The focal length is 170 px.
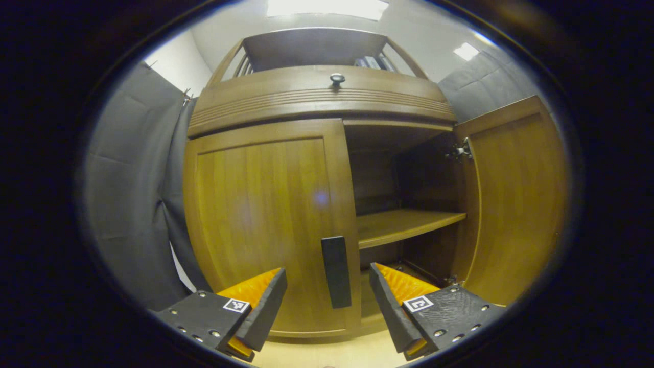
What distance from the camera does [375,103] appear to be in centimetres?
14.2

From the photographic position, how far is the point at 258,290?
8.3 centimetres

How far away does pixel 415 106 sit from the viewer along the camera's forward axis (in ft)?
0.486

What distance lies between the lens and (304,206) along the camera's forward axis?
132 millimetres

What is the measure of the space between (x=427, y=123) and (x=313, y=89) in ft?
0.456

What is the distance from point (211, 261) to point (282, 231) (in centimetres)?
9.1

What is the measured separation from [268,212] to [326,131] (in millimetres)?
93

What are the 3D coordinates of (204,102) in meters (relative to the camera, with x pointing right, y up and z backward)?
(-0.137, 0.105, -0.121)

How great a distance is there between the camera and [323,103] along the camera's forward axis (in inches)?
5.35

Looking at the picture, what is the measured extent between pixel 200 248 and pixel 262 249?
7.2 cm

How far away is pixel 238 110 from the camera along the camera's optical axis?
0.415ft

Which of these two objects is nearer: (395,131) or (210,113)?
(210,113)

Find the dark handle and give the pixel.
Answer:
(336, 272)

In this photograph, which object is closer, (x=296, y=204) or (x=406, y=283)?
(x=406, y=283)

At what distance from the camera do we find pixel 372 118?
0.486 feet

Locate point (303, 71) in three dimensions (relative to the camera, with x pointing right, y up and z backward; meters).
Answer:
(-0.026, 0.144, -0.138)

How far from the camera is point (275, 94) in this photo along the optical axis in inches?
5.20
